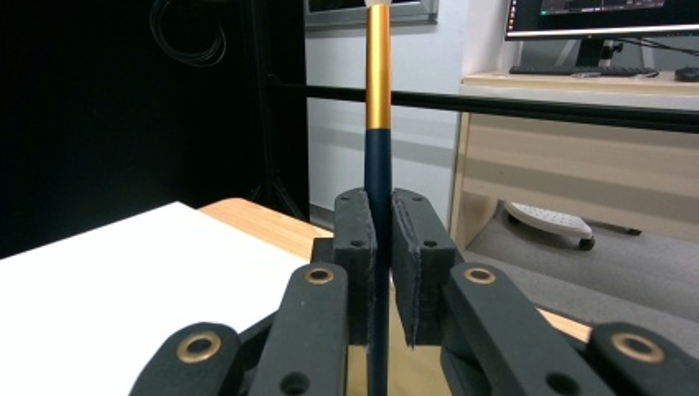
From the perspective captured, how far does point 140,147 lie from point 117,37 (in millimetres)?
344

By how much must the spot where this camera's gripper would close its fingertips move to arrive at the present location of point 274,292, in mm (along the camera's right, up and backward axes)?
(-78, -83, -224)

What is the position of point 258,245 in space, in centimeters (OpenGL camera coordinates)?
(-10.6, -5.5, -41.9)

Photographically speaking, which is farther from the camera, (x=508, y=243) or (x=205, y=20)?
(x=508, y=243)

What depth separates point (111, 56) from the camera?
1091 millimetres

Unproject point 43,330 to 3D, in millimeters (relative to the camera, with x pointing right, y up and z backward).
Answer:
(-251, -109, -292)

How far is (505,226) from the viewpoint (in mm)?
1746

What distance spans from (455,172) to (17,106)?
1341mm

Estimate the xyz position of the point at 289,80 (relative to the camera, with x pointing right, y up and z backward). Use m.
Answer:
(-0.243, 0.483, -1.467)

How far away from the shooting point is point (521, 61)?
5.651 ft

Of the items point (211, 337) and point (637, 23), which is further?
point (637, 23)

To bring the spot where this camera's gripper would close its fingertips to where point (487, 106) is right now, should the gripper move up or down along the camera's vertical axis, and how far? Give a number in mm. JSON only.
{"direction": "up", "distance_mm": 241}

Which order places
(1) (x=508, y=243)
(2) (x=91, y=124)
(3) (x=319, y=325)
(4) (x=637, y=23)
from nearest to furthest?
(3) (x=319, y=325) → (2) (x=91, y=124) → (4) (x=637, y=23) → (1) (x=508, y=243)

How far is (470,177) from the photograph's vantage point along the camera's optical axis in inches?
52.17

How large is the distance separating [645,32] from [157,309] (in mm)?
1564

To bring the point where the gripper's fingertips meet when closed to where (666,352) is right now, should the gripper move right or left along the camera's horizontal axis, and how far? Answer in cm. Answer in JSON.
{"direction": "right", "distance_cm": 3.5}

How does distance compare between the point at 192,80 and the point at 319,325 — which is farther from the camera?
the point at 192,80

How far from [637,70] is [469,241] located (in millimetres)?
856

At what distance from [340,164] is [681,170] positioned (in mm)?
1174

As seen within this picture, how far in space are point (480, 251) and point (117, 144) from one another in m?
1.435

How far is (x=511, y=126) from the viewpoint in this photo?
1164 mm

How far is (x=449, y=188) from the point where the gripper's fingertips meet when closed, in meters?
1.298

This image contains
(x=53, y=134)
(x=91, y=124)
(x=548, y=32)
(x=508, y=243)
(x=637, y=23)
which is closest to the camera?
(x=53, y=134)

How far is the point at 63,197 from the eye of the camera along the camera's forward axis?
41.97 inches

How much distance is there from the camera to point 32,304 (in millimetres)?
323

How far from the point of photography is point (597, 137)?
1030 millimetres

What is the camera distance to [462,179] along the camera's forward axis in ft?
4.400
